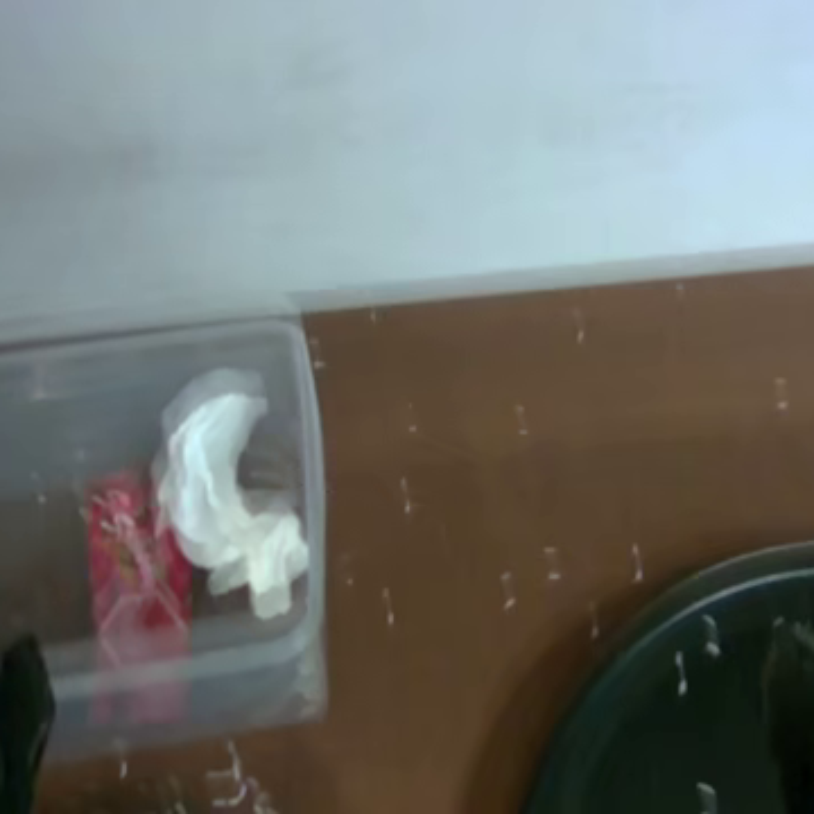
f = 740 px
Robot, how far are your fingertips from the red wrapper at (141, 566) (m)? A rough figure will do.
0.32 m
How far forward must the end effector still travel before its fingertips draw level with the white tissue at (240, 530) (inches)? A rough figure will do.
9 in
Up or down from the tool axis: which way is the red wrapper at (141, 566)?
Down
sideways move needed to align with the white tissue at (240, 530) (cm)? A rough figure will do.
Left by 9 cm
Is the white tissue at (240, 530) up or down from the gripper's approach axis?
Down
